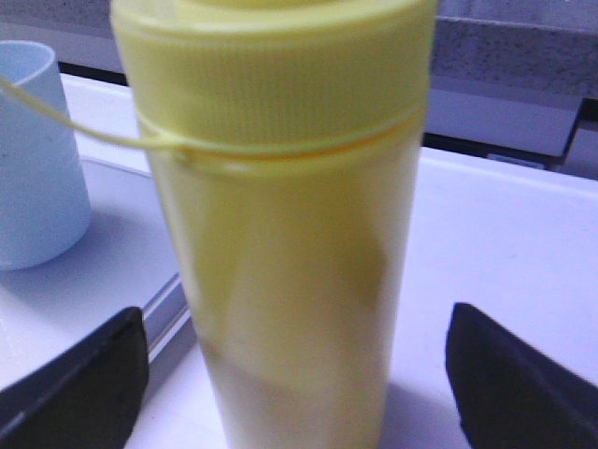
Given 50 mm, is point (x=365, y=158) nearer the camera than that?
No.
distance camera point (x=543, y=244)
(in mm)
268 mm.
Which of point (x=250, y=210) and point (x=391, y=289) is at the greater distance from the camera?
Point (x=391, y=289).
